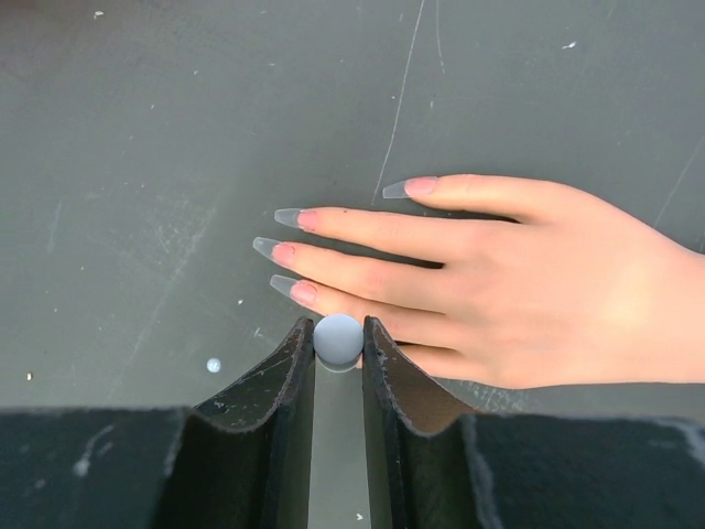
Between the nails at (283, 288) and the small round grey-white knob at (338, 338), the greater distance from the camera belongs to the nails.
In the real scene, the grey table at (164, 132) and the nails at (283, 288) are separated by 10.0 centimetres, point to point.
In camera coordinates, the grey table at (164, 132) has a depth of 21.5 centimetres.
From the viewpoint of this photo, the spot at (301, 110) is 21.1 centimetres away.
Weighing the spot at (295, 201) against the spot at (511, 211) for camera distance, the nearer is the spot at (511, 211).
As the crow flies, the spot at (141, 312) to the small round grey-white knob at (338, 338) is 12.7 centimetres.
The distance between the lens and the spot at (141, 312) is 20.8 centimetres.
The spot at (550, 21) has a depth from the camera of 20.6 centimetres.
